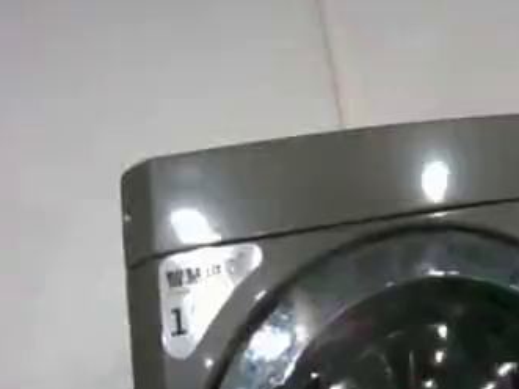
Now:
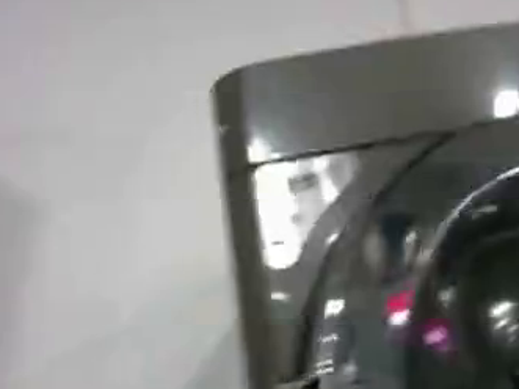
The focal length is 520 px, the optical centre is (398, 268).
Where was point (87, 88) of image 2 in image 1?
[3, 164]
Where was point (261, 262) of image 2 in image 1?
[162, 352]
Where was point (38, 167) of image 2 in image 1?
out of view
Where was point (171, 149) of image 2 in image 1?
[92, 226]
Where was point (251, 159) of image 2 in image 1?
[156, 248]
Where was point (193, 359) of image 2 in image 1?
out of view
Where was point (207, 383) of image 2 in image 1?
out of view
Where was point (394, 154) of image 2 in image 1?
[299, 244]
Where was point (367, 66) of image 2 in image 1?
[275, 160]
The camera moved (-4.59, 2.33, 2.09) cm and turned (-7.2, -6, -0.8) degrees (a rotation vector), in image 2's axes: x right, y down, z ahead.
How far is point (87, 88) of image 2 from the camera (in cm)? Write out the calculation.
Same point in image 1: (3, 164)
Lens distortion: small
Corrected for the turn = (3, 164) rotated by (7.2, 6, 0.8) degrees = (74, 99)
Disparity in x = 74 - 87 = -13 px
Pixels from centre = 74 - 398 = -324 px
Depth = (focal length · move right - pixels from centre · move ahead) / disparity = (520 · (-4.59) - (-324) · 2.09) / (-13) = (-2386.8 - (-677.16)) / (-13) = -1709.64 / (-13) = 131.5 cm
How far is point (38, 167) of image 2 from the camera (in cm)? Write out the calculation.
Same point in image 1: out of view, so can't triangulate
Depth ≈ 125.5 cm
